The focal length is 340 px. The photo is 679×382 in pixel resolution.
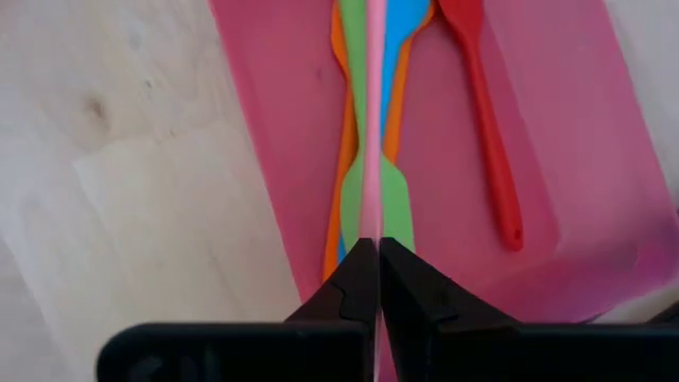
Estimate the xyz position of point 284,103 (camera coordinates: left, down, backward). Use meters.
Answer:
(0.036, -0.056, -0.218)

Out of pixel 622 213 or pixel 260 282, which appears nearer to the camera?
pixel 260 282

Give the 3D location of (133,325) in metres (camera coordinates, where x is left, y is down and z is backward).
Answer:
(0.120, 0.077, -0.197)

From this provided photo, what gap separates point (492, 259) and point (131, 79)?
0.26 metres

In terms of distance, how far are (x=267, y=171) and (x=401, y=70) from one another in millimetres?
106

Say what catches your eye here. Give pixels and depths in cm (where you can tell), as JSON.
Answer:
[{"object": "red tray", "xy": [275, 106], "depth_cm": 21.7}, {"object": "pink spatula", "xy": [373, 126]}]

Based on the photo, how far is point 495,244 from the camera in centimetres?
22.5

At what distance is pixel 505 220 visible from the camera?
0.733 ft

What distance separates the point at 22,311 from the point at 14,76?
135mm

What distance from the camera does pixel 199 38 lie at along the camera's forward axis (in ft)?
0.71

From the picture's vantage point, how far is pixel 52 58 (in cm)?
20.3

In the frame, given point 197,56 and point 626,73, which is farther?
point 626,73

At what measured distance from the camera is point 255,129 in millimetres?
215

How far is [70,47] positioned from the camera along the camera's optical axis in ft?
0.67

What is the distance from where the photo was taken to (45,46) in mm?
203

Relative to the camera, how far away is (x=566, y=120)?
238mm

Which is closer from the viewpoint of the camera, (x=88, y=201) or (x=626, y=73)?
(x=88, y=201)

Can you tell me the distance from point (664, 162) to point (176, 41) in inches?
13.66
